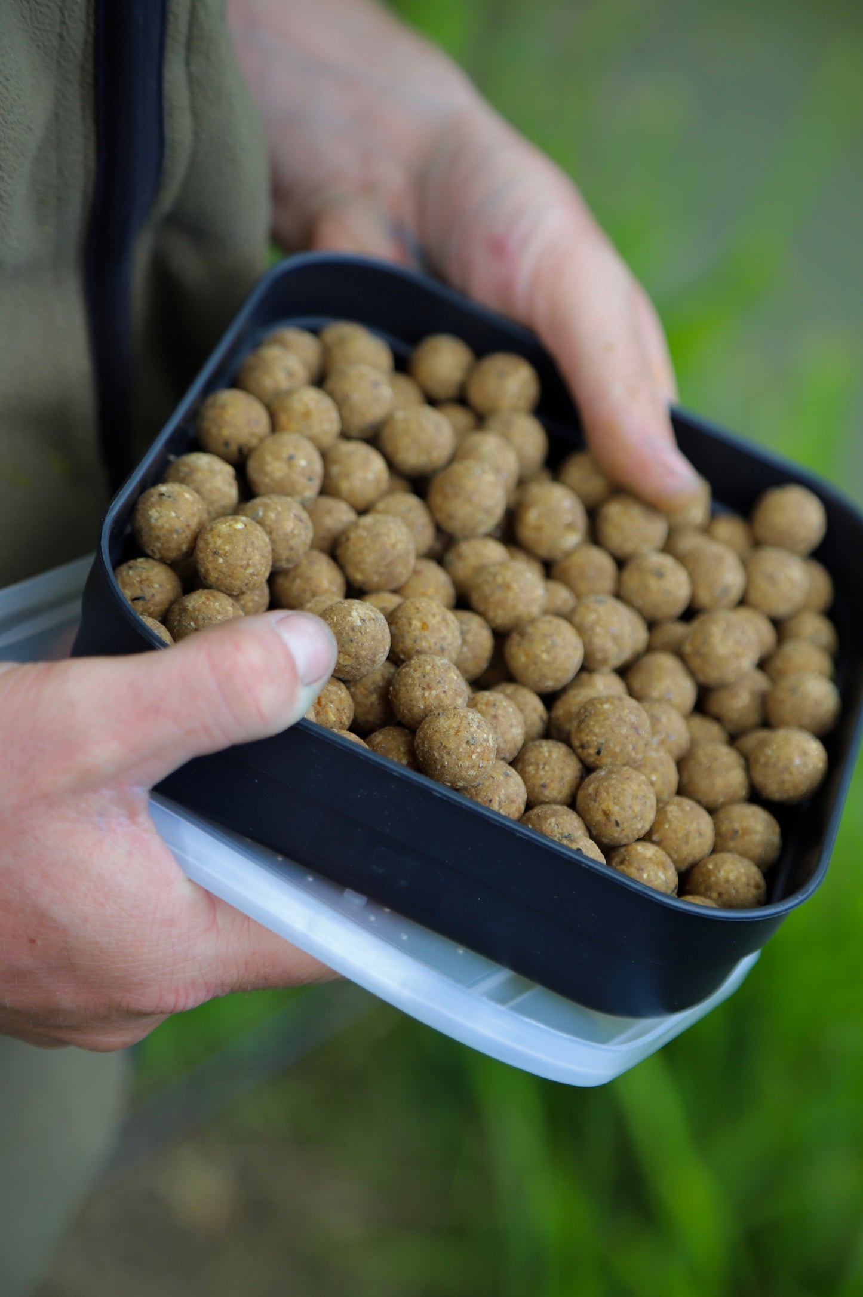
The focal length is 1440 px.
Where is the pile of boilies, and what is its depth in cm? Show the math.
Pixel: (510, 602)
Edges: (199, 426), (822, 778)
Apparent span = √((822 − 199)² + (778 − 426)²) = 716 px
Real span ≈ 15.8 cm
Distance from the camera = focal length × real span / apparent span = 1440 × 15.8 / 716 = 31.8 cm
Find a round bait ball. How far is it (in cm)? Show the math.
Pixel: (231, 424)
Edges: (197, 440), (266, 409)
Apparent span = √((266 − 197)² + (440 − 409)²) = 76 px
Real span ≈ 1.6 cm
Distance from the camera = focal length × real span / apparent span = 1440 × 1.6 / 76 = 30.3 cm
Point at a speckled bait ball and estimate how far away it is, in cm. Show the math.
Pixel: (233, 555)
Edges: (229, 515), (237, 593)
Apparent span = √((237 − 229)² + (593 − 515)²) = 78 px
Real span ≈ 1.5 cm
Distance from the camera = focal length × real span / apparent span = 1440 × 1.5 / 78 = 27.7 cm
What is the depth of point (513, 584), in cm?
31.6
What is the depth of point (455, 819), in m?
0.257
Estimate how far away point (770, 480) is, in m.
0.356
